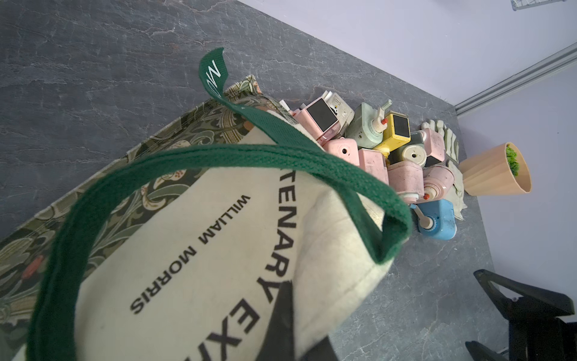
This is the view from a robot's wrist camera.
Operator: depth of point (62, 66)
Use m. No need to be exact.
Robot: 0.26 m
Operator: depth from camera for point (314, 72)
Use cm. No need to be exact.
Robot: 46 cm
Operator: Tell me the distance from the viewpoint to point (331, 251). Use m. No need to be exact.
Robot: 0.08 m
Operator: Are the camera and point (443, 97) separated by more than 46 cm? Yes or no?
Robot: Yes
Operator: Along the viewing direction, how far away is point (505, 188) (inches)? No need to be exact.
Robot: 21 in
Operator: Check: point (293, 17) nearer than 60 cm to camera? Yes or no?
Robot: Yes
